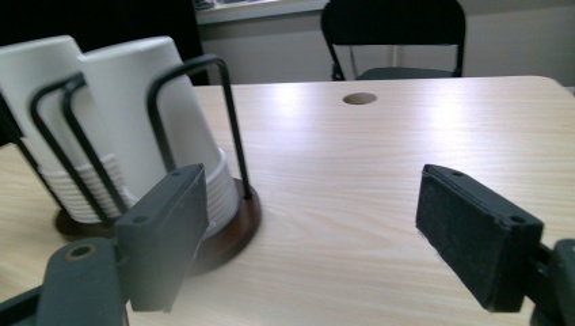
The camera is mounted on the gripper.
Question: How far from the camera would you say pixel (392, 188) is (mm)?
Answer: 253 mm

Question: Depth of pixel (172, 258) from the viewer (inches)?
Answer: 2.9 in

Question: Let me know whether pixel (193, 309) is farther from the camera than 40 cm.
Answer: No

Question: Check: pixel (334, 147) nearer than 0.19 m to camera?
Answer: No

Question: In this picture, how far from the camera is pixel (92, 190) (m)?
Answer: 0.233 m

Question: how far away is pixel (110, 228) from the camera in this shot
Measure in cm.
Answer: 24.2 cm

